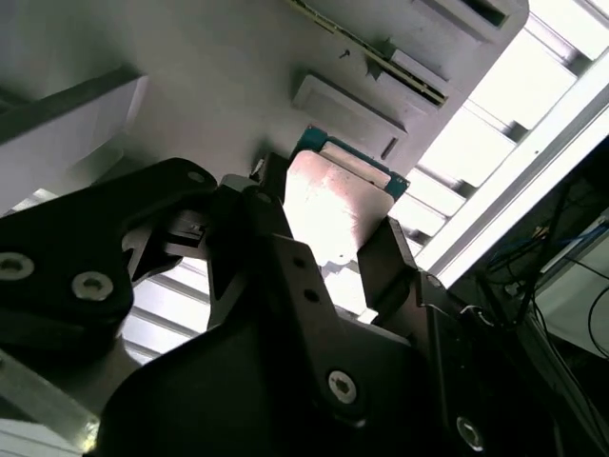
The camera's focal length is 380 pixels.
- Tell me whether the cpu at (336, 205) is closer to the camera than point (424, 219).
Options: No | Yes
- Yes
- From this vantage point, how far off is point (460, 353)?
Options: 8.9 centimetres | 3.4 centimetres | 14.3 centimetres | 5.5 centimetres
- 8.9 centimetres
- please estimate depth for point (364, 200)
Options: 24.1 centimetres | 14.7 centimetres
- 14.7 centimetres
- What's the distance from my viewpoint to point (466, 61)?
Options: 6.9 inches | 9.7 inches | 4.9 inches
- 6.9 inches
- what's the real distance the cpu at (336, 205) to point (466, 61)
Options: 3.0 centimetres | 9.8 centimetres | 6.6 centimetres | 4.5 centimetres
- 9.8 centimetres
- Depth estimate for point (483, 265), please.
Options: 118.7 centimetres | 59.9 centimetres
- 118.7 centimetres
